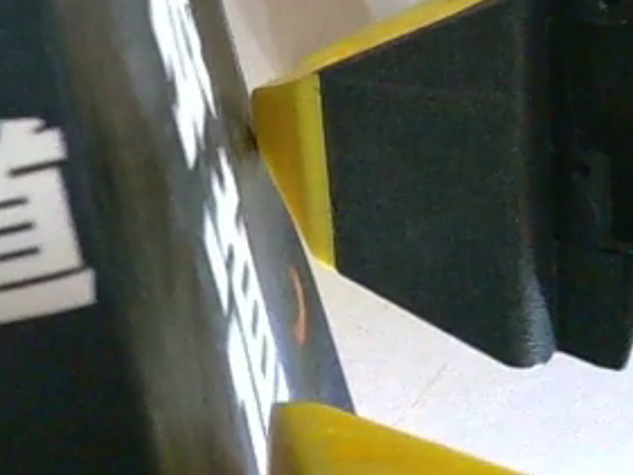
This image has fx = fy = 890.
What's the depth of the surface at 275,190 in this frame? 17.3 centimeters
The surface at 212,178 vs the surface at 305,77: is the first one farther from the camera? Nope
Compared with the surface at 260,127, is the surface at 467,106 closer to the camera? Yep
Let me know whether the surface at 539,23 is farther from the camera than 30 centimeters. Nope
